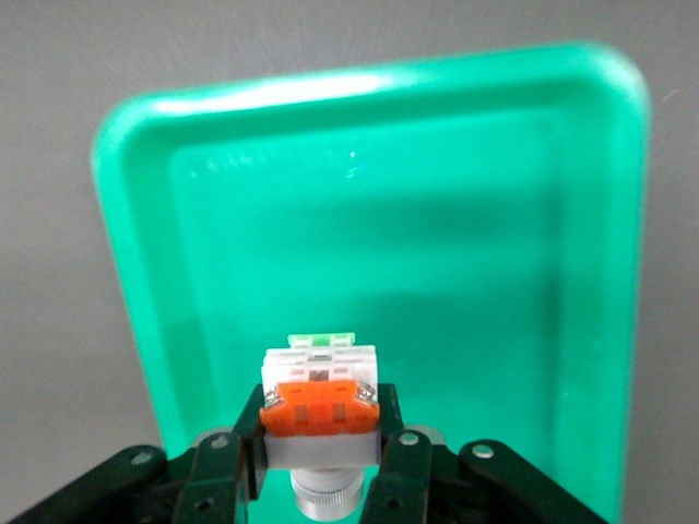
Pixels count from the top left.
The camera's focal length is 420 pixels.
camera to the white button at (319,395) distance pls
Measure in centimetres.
roughly 13.0 centimetres
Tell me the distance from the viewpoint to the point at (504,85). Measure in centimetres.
roughly 19.9 centimetres
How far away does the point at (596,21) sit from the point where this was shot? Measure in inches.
roughly 8.4 inches
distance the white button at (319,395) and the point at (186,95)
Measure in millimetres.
roughly 163 millimetres
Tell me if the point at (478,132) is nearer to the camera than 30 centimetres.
yes
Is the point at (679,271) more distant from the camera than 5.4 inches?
yes
